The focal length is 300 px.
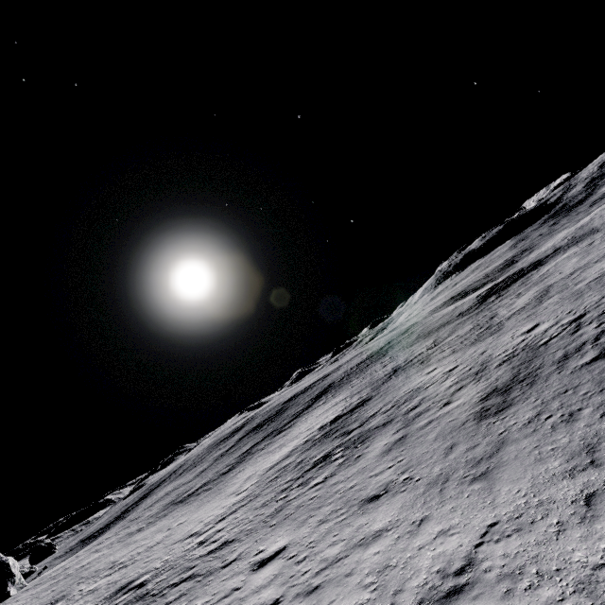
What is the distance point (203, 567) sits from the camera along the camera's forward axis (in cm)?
1442

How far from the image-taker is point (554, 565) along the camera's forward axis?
543 centimetres

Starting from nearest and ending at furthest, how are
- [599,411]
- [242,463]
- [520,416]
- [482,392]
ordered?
[599,411]
[520,416]
[482,392]
[242,463]

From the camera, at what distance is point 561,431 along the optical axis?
900cm

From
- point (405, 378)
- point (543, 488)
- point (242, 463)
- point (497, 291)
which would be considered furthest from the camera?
point (497, 291)

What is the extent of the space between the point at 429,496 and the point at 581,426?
486 centimetres

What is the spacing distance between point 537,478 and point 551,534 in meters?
2.03

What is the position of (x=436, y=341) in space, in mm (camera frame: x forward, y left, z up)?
(34594, -15297, -4486)

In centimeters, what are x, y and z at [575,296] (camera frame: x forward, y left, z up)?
(2002, -1805, 41)

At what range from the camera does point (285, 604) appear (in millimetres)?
8500

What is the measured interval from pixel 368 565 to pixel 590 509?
5384mm

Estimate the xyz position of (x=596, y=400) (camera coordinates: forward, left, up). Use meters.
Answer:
(9.44, -9.16, -3.05)

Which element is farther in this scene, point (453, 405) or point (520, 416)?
point (453, 405)

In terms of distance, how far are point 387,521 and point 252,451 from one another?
35.6 m

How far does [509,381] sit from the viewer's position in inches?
570

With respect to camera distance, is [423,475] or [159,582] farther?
[159,582]

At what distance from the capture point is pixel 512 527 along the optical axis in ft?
22.2

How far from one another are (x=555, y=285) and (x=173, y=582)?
109 feet

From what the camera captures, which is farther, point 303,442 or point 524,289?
point 524,289

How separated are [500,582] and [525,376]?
1073 centimetres

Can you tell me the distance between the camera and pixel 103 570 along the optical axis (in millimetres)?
26250

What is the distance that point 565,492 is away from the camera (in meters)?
6.89

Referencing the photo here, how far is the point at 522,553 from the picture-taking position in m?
6.01
